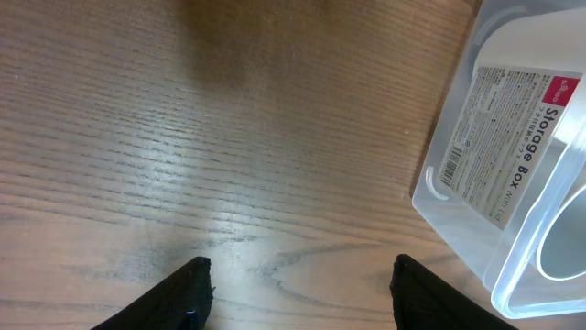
1. how much do we shift the wrist sideways to center the fingers on the container at [509, 137]
Measure in inches. Use signs: + is right.
+4.0
2. How far to go forward till I'm level with the container at [509, 137]? Measure in inches.
2.5
